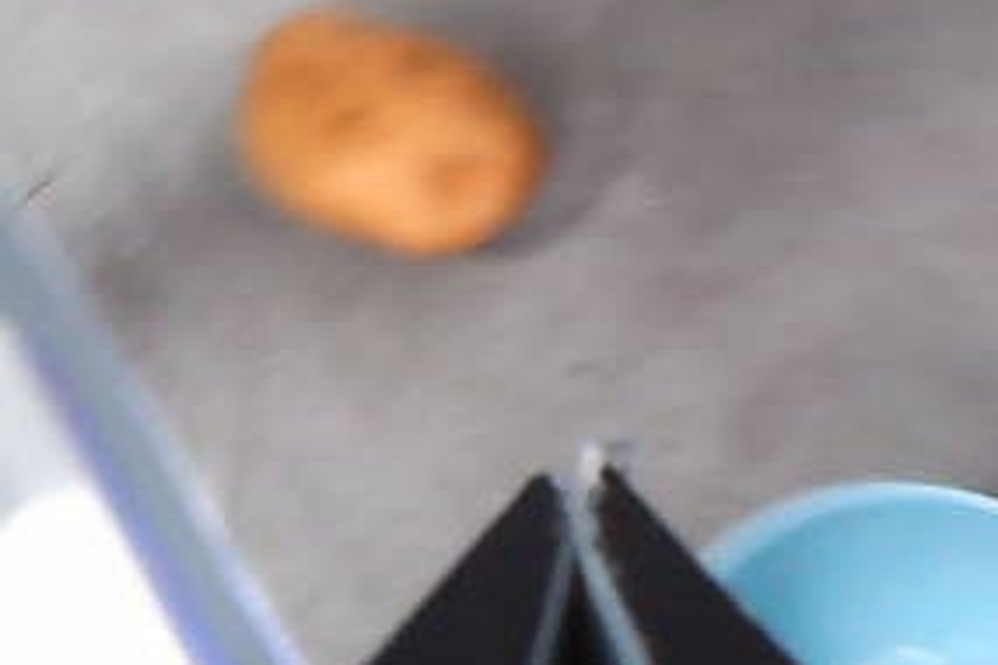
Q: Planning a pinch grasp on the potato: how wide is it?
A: Around 60 mm, I'd say.
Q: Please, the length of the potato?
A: My estimate is 90 mm.
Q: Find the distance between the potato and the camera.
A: That's 422 mm.
